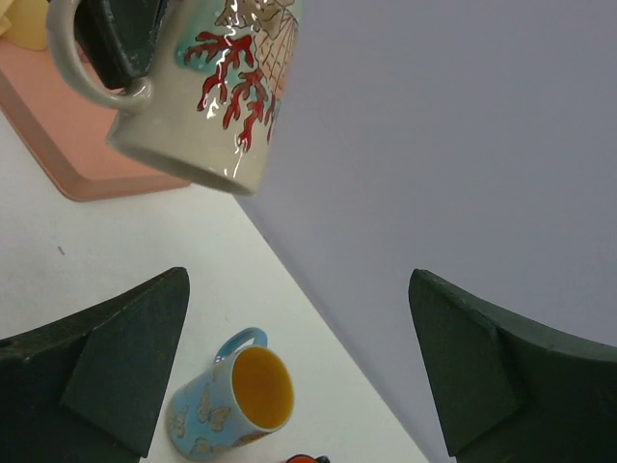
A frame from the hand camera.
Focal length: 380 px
the mug near <213, 417>_width (inches) = 3.1
farther item, the orange tray vs the mug near <213, 417> = orange tray
the mug near <213, 417> longest visible dimension (inches) = 5.2
